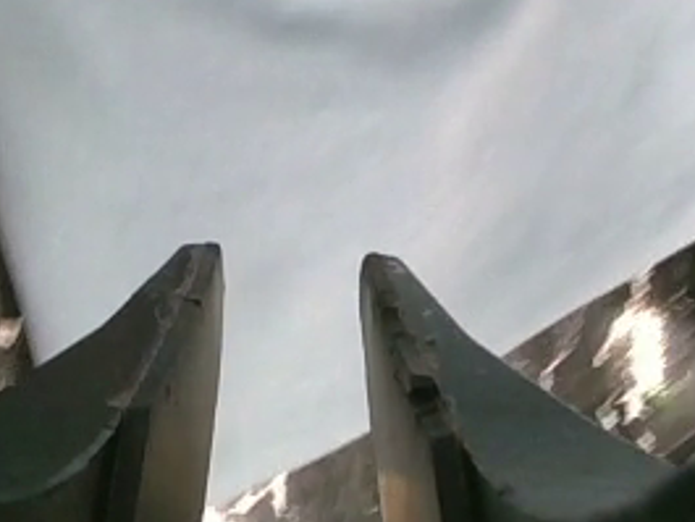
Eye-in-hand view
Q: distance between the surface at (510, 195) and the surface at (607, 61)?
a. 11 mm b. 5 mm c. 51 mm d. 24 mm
c. 51 mm
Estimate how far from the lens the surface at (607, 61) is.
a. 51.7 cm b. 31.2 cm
b. 31.2 cm
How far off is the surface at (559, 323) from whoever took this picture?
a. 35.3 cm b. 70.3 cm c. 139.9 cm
a. 35.3 cm
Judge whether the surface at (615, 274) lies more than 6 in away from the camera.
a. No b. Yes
b. Yes
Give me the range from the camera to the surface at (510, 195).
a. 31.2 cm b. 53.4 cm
a. 31.2 cm
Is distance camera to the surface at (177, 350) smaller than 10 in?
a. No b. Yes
b. Yes
